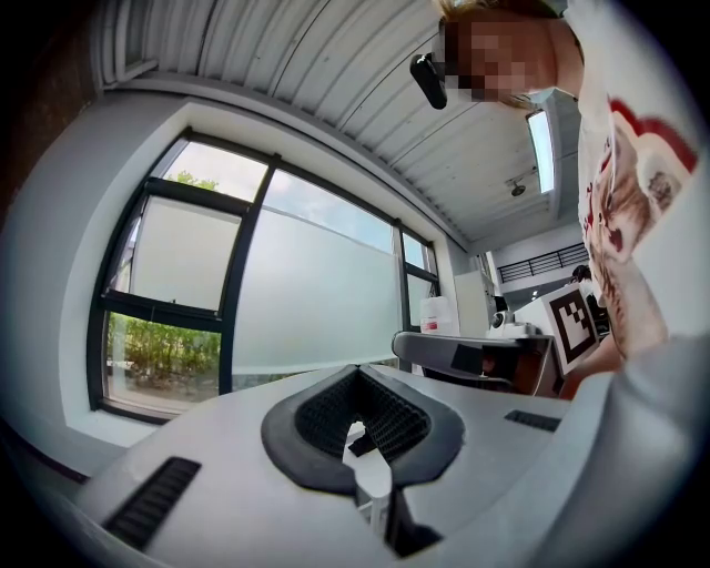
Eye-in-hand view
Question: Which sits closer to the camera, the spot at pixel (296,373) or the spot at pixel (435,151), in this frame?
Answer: the spot at pixel (296,373)

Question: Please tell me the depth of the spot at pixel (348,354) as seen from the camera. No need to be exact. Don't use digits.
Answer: one hundred thirty-nine centimetres

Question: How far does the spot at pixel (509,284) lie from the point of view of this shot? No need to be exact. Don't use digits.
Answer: five hundred seventy-seven centimetres

